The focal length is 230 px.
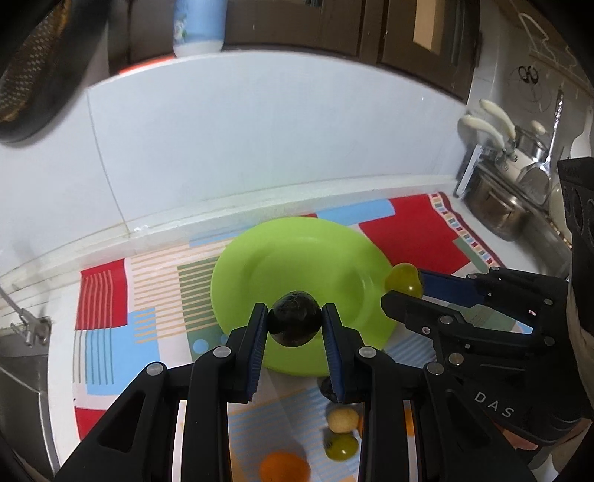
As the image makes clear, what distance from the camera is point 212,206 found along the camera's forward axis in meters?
0.29

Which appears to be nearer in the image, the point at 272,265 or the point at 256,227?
the point at 272,265

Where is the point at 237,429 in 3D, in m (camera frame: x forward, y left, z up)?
(0.153, 0.050, -0.158)

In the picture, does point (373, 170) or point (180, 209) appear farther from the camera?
point (373, 170)

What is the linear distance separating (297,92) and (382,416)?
0.960 feet

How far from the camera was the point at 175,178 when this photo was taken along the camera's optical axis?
239 mm

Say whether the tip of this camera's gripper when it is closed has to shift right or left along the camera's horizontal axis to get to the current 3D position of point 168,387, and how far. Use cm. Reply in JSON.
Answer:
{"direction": "left", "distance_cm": 4.4}

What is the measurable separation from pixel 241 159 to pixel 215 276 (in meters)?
0.14

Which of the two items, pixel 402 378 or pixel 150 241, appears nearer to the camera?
pixel 402 378

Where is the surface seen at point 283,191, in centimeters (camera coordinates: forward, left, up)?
(31.8, 1.5, 8.6)

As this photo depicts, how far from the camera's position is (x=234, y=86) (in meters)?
0.19

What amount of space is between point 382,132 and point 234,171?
23.6 centimetres

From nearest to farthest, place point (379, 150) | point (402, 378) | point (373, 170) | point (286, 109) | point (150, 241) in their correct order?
point (402, 378) → point (286, 109) → point (150, 241) → point (379, 150) → point (373, 170)

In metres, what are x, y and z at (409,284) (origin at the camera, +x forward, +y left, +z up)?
(0.129, -0.072, -0.021)

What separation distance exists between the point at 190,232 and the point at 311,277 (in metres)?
0.17

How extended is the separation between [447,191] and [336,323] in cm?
55.9

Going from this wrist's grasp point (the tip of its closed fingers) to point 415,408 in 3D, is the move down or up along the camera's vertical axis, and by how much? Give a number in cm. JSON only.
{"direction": "down", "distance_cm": 1.9}

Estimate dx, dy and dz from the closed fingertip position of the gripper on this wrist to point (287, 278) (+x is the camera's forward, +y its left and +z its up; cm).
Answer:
(14.0, 0.8, 0.3)

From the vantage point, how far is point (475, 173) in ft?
1.36

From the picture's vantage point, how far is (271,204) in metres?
0.31

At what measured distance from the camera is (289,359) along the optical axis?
0.19 metres

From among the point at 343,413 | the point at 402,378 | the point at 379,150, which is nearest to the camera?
the point at 402,378

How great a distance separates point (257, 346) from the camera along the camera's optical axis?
0.09m

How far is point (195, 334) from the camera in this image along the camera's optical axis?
214mm

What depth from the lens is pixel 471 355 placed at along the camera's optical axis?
0.212 ft

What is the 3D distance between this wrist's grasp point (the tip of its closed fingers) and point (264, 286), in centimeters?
13.4

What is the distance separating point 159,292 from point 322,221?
241 mm
